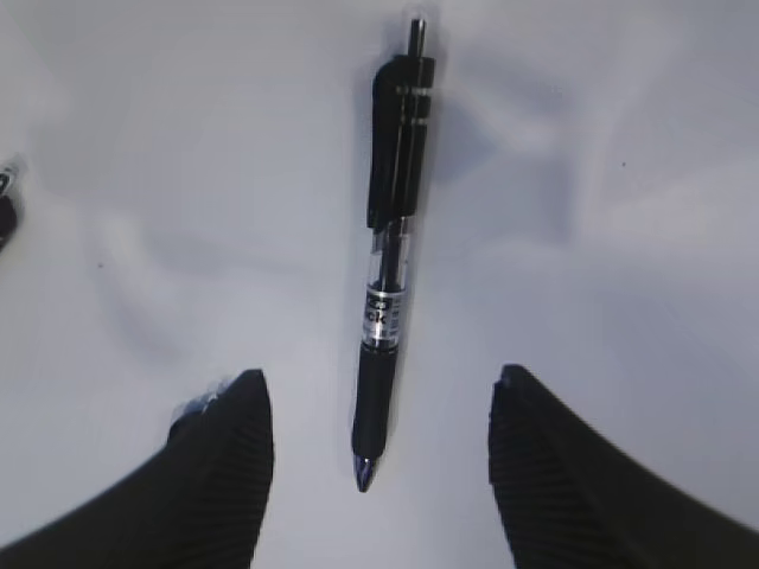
[INFO] TCP correction for the black pen at (401, 88): Right: 8 mm, then up: 52 mm
[INFO] forward gripper travel left to the black pen at (401, 88): 59 mm
